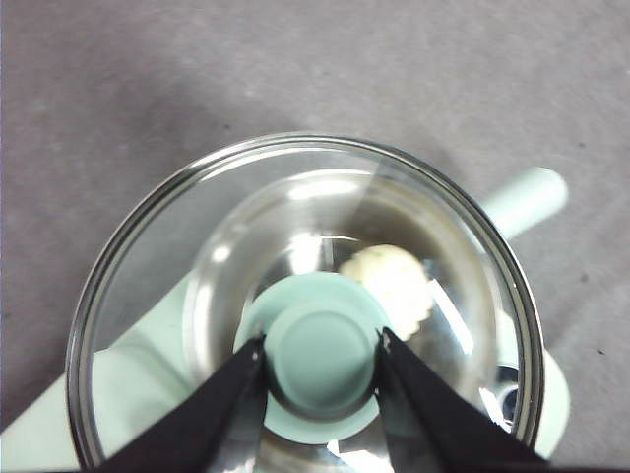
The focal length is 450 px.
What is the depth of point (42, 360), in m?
0.333
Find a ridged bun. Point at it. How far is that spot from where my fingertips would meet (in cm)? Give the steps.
Where the fingertips would meet: at (325, 344), depth ≈ 12.3 cm
Ridged bun: at (394, 286), depth ≈ 18.2 cm
Ahead = object depth − fingertip depth = 18.2 − 12.3 = 5.9 cm
Right of the fingertips ≈ 2.8 cm
Down from the fingertips ≈ -1.0 cm
Total distance = √(ahead² + right² + down²) = √(5.9² + 2.8² + (-1.0)²) = 6.6 cm
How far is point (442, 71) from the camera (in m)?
0.423
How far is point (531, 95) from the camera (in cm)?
42.6
